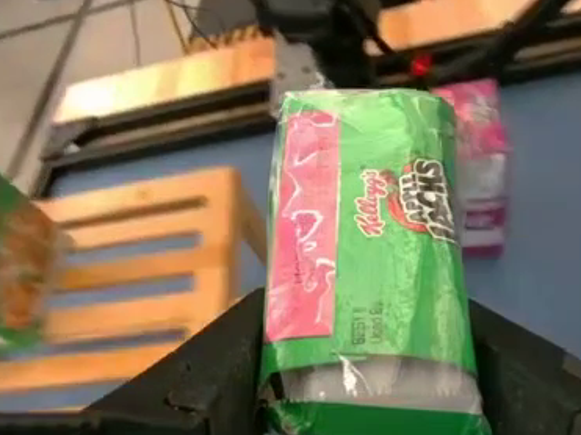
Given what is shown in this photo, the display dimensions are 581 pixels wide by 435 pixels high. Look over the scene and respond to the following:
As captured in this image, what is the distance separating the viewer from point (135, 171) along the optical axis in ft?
1.903

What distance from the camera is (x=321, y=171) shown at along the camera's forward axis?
0.096 meters

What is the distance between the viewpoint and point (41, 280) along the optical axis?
27.1 centimetres

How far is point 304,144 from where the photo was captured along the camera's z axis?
0.100m

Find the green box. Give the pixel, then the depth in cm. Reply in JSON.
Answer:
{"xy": [354, 381], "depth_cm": 7.6}

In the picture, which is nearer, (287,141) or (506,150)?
(287,141)

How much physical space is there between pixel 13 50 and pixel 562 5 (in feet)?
9.489

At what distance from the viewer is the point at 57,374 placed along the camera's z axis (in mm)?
247

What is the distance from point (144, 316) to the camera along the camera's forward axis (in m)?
0.254

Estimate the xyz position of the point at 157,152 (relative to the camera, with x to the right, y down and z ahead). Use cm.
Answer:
(-15.0, -7.4, 58.2)

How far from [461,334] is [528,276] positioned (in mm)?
341

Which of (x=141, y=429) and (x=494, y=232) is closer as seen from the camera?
(x=141, y=429)

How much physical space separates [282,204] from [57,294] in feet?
0.750

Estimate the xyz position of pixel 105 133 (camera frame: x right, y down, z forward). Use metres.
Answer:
(-0.225, -0.102, 0.626)

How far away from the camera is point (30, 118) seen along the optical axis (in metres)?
2.254

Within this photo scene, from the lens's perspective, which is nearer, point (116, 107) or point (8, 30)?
point (116, 107)

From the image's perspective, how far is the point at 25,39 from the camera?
106.92 inches

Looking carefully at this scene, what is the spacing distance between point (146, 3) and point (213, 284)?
266.1cm
